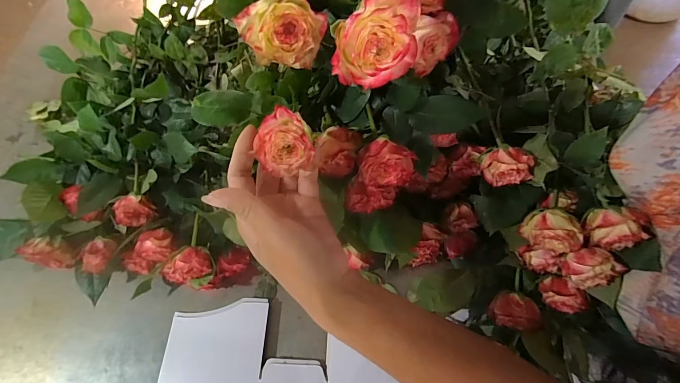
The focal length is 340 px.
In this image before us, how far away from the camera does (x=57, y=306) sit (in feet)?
1.400

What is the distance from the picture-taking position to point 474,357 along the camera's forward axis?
24.6 cm

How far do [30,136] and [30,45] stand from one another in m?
0.226

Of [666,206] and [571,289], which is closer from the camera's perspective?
[666,206]

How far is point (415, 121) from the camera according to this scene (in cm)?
32.5

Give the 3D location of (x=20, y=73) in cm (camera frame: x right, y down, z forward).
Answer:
(-57.2, -21.2, 61.5)

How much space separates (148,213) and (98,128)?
0.133 meters

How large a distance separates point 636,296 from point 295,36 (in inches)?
15.11

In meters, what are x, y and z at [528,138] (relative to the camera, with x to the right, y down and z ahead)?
(0.195, -0.054, 0.354)

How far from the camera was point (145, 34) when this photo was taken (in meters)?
0.583

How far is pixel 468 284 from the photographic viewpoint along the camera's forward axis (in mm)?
370

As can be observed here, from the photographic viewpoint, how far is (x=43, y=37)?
653 millimetres

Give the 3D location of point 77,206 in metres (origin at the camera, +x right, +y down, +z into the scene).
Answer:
(-0.309, 0.018, 0.404)

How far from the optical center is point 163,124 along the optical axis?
1.522ft

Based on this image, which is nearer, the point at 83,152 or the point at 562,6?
the point at 562,6

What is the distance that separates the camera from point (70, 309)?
425 millimetres

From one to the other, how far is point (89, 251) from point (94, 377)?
144mm

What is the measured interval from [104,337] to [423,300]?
37.8 centimetres

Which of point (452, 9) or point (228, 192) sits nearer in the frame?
point (228, 192)

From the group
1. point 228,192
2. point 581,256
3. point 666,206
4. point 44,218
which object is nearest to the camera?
point 228,192

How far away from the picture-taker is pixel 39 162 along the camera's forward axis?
43.3cm

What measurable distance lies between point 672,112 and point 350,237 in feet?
0.935

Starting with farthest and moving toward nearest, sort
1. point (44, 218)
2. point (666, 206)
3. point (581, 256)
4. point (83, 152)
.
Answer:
1. point (83, 152)
2. point (44, 218)
3. point (581, 256)
4. point (666, 206)
